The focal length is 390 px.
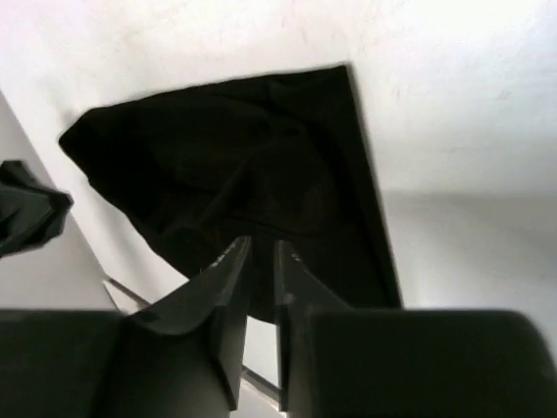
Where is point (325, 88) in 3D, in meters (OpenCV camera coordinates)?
(0.022, -0.057, 0.183)

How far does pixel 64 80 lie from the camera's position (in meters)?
0.446

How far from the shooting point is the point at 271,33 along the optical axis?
0.199 m

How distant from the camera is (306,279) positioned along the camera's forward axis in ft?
0.336

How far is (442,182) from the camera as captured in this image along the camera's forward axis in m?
0.170

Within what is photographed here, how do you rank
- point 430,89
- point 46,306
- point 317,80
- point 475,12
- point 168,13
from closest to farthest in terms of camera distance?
point 475,12 → point 430,89 → point 317,80 → point 168,13 → point 46,306

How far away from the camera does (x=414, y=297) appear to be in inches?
8.54

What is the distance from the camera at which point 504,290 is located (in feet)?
0.571

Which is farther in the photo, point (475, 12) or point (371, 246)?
point (371, 246)

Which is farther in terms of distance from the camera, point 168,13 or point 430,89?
point 168,13

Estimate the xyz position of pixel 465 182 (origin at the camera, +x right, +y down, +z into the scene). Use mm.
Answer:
(80, -11, 163)

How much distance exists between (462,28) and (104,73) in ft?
1.079

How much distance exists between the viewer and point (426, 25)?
0.472 feet

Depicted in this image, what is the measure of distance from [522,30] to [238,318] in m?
0.130

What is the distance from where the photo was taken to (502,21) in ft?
0.415

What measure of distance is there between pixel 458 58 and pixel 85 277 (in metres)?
0.931

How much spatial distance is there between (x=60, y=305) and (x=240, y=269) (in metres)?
0.916

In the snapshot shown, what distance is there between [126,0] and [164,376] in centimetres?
29.9

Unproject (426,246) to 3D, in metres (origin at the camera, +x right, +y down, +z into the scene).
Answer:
(0.075, 0.019, 0.194)

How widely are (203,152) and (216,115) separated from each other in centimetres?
4.4

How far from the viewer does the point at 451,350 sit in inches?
1.31

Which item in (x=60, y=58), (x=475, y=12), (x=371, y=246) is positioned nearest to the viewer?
(x=475, y=12)

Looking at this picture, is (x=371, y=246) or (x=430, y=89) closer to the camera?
(x=430, y=89)
